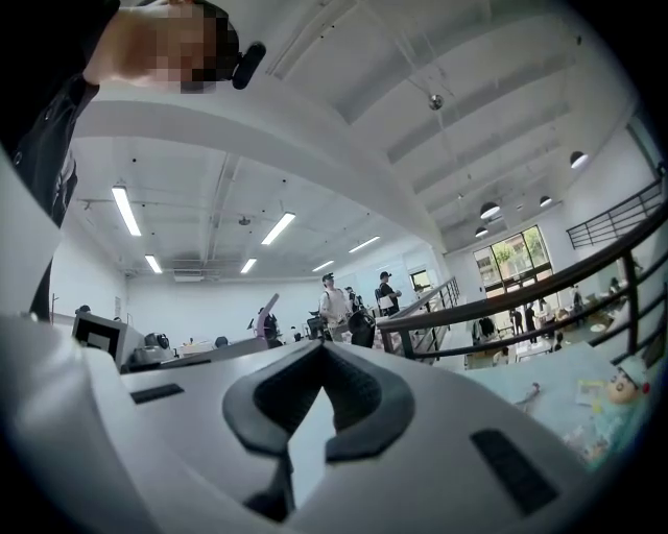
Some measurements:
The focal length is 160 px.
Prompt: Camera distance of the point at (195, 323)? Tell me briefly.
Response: Estimated at 4.18 m.

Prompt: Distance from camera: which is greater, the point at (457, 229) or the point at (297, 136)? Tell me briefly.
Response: The point at (457, 229) is further.

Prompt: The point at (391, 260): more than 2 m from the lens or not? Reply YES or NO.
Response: YES

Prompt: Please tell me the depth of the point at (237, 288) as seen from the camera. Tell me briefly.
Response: It's roughly 5.33 m from the lens.

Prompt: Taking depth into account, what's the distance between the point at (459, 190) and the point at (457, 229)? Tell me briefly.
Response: Just about 2.04 m.

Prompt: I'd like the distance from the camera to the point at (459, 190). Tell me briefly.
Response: I'd say 4.08 m.

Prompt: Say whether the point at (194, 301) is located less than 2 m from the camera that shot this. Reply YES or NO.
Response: NO

